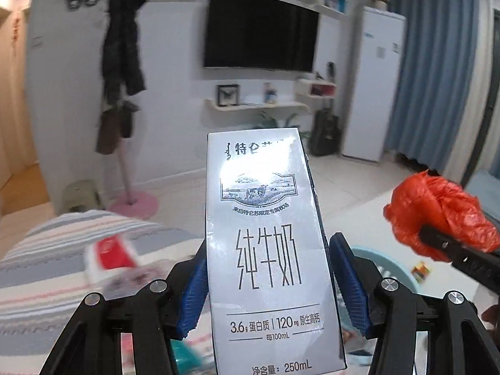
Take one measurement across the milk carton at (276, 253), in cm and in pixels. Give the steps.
Physical span ≈ 5.4 cm
Edge pixels: (207, 264), (325, 246)
Span in the image = √((325 − 207)² + (264 − 246)²) = 119 px
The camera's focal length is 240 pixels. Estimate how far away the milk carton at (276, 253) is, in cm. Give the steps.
Depth = focal length × physical span ÷ span in the image = 240 × 5.4 ÷ 119 = 10.9 cm
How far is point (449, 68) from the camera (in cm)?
174.8
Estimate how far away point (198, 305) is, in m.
0.085
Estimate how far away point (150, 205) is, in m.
1.495
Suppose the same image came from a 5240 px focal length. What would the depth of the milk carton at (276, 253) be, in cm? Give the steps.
Depth = focal length × physical span ÷ span in the image = 5240 × 5.4 ÷ 119 = 237.8 cm
